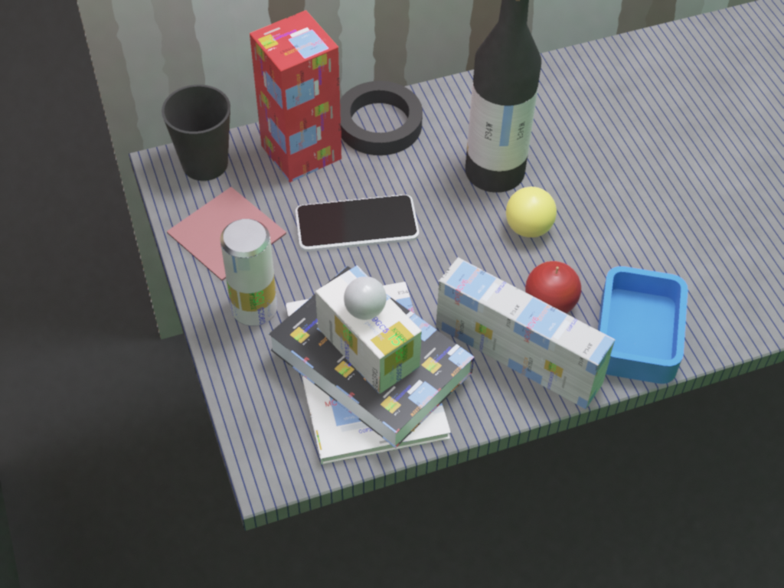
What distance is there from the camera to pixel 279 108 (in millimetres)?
1428

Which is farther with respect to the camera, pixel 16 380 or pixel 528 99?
pixel 16 380

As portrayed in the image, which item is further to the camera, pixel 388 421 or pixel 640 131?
pixel 640 131

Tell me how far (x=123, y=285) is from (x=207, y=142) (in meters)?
0.84

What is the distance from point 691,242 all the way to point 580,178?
0.16m

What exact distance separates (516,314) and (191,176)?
1.550 ft

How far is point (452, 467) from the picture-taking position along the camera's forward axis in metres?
2.02

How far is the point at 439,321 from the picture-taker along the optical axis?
1380 millimetres

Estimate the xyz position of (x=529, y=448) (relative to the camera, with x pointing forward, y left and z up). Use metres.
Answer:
(2.043, -0.230, -0.258)

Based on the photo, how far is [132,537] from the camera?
6.360 ft

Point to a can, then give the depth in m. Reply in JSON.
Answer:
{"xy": [249, 271], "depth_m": 1.305}

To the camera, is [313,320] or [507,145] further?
[507,145]

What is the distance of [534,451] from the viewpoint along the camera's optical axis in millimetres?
2040

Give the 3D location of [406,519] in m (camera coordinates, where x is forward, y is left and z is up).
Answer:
(1.963, -0.023, -0.362)

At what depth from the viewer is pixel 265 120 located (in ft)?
4.91

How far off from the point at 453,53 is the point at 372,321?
727 mm

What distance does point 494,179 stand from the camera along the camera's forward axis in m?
1.50

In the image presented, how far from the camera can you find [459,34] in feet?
6.00
